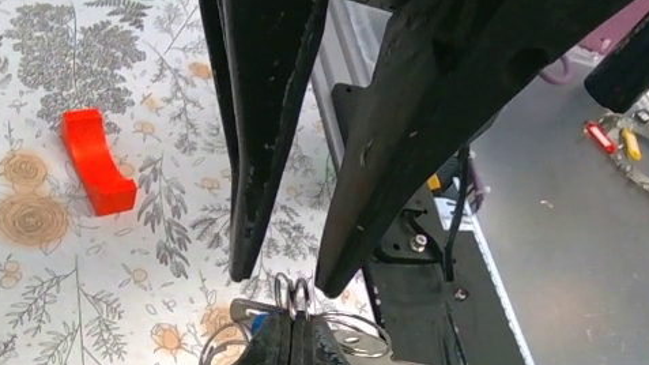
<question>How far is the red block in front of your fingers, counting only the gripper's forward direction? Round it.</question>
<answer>About 20 cm.</answer>
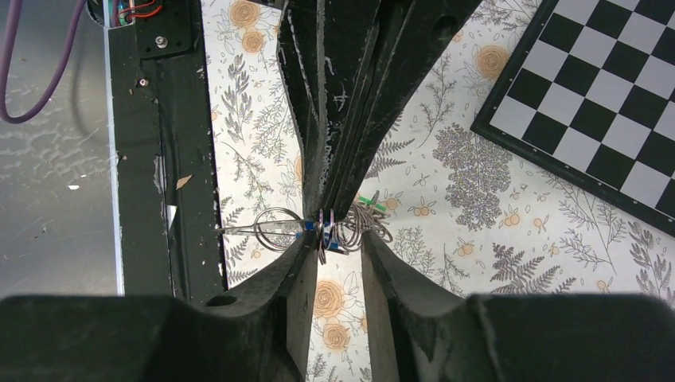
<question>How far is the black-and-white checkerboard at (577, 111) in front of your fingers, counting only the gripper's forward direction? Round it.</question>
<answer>About 21 cm.</answer>
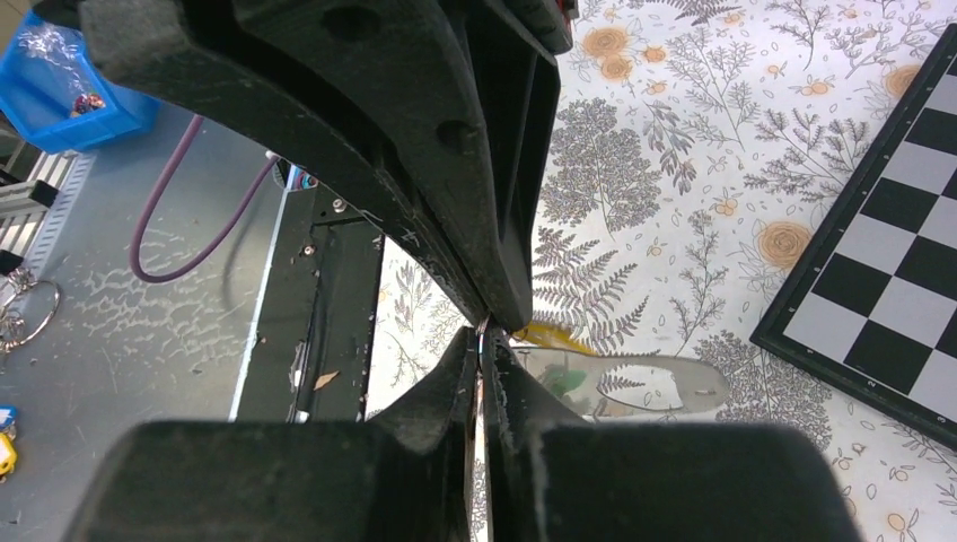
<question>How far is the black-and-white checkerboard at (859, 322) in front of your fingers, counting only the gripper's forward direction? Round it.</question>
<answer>About 9 cm.</answer>
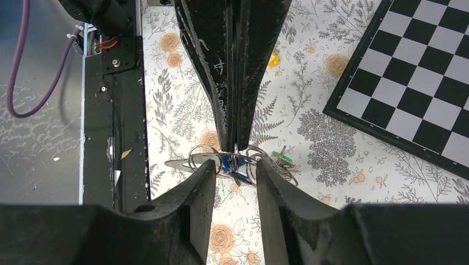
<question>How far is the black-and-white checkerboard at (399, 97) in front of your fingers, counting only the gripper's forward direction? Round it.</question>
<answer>About 17 cm.</answer>
